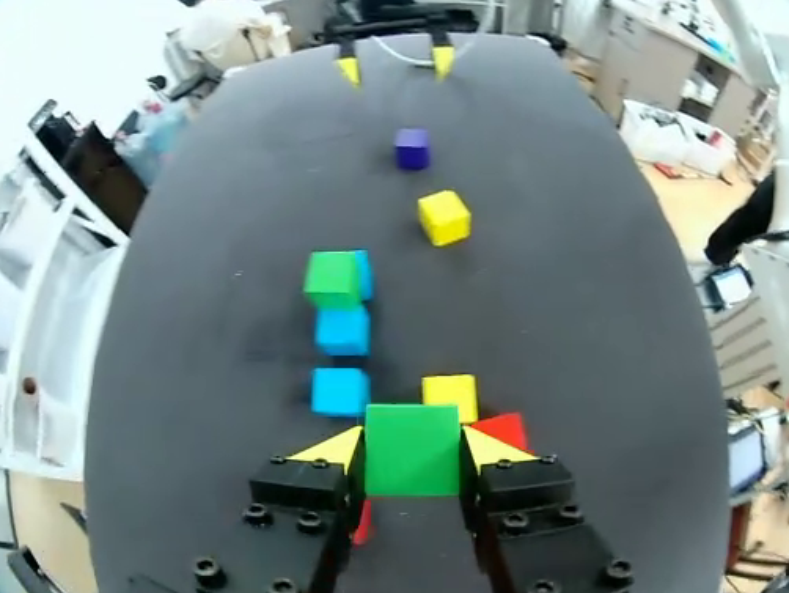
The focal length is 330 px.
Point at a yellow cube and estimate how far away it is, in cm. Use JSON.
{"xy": [448, 394], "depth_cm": 20.2}
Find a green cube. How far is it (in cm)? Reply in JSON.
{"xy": [414, 458], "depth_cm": 9.8}
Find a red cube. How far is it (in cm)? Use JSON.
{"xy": [503, 430], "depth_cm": 19.0}
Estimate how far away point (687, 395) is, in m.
0.208
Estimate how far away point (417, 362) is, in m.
0.243
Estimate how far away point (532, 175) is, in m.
0.316
